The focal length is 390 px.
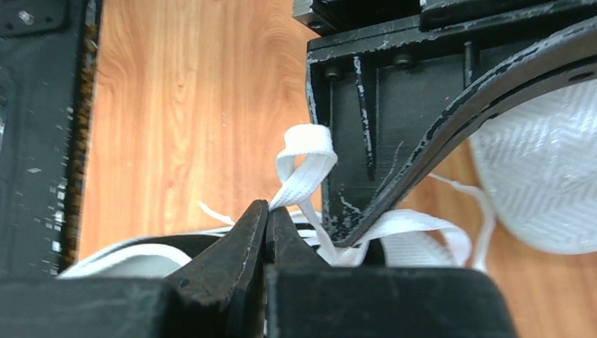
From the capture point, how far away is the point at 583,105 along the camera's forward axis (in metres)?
0.22

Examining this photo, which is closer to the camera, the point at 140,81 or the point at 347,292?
the point at 347,292

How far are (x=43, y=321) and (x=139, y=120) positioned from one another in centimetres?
31.6

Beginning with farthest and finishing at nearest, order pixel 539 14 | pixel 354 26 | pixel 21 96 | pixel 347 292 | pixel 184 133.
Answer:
1. pixel 21 96
2. pixel 184 133
3. pixel 354 26
4. pixel 539 14
5. pixel 347 292

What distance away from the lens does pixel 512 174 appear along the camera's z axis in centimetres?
24.1

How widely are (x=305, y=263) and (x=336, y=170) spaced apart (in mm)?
79

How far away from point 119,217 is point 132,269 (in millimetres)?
95

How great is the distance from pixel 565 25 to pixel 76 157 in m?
0.34

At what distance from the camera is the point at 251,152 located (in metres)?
0.30

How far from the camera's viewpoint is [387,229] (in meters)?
0.16

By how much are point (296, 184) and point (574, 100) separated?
189 mm

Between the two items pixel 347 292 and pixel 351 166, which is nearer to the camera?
pixel 347 292

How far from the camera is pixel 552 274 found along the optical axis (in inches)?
10.12

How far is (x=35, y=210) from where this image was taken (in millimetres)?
303

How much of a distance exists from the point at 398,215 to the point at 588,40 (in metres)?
0.09

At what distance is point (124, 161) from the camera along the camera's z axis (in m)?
0.31

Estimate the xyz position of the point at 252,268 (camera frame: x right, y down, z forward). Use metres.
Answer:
(-0.010, 0.023, 0.087)

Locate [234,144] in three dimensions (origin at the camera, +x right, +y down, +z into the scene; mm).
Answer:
(-52, -20, 306)

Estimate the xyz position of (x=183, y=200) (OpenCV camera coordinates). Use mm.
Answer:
(-89, 25, 295)

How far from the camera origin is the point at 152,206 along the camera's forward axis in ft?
0.97

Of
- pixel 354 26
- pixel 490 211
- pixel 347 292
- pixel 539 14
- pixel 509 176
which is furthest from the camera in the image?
pixel 490 211

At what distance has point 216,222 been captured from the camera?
11.34 inches
